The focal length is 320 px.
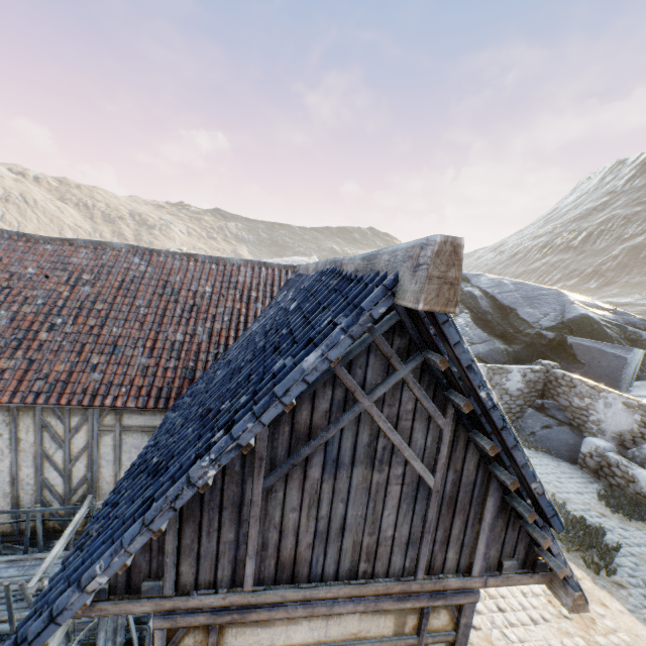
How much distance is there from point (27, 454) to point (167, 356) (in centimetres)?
301

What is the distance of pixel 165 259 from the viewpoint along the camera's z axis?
336 inches

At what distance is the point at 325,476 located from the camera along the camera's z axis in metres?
2.77

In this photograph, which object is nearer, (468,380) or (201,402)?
(468,380)

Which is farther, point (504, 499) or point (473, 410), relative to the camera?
point (504, 499)

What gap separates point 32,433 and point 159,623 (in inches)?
215

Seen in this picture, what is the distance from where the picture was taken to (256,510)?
2.67 metres

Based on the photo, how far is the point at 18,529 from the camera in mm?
6367

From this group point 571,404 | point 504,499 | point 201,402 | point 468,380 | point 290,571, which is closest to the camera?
point 468,380

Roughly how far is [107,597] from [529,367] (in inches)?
616

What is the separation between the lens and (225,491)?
104 inches

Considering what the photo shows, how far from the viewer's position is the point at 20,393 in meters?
5.93

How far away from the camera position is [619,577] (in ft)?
23.7

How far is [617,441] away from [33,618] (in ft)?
51.4

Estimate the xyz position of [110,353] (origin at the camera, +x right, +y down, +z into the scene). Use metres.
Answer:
(-4.44, 0.64, 6.74)

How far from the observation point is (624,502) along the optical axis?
9703 mm

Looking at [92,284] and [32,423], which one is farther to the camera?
[92,284]

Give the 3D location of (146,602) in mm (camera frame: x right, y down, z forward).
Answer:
(-1429, 2265, 2621)

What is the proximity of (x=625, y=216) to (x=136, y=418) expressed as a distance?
338 ft

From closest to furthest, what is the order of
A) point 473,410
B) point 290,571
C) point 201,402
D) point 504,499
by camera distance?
point 473,410 → point 290,571 → point 504,499 → point 201,402

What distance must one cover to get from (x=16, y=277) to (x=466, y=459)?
9615 millimetres

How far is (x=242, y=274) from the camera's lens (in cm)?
880

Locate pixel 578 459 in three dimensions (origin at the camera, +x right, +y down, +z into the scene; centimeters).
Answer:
(943, 504, 1190)
